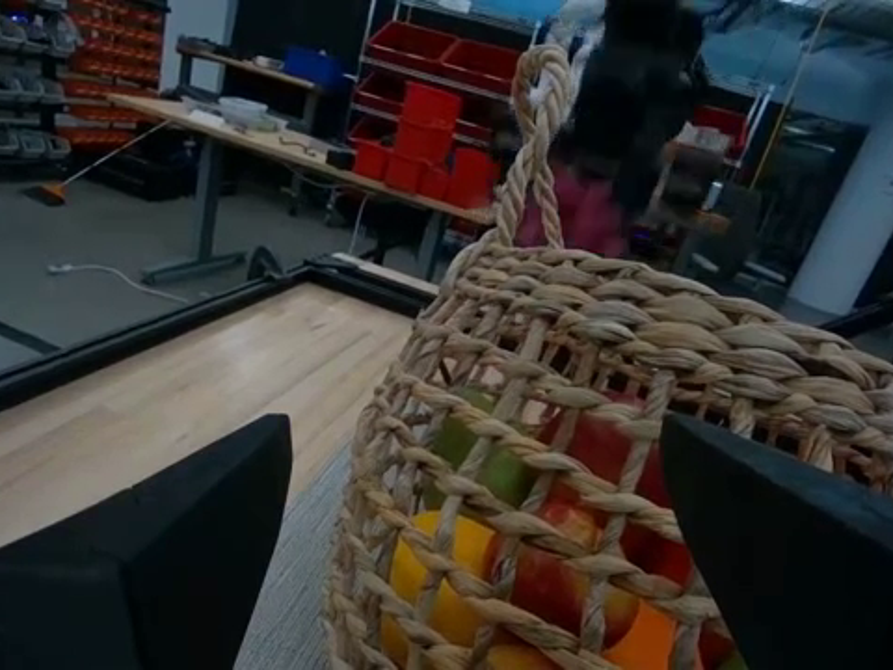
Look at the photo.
The horizontal and vertical correction to target the green pear seen at (506, 475) is 1.2 cm to the right and 4.3 cm down.
The lateral offset of the basket seen at (564, 335) from the gripper fingertips is 3.3 cm to the right.
The left/right displacement of the red apple seen at (551, 587) relative to the tool tip is 2.2 cm to the right.
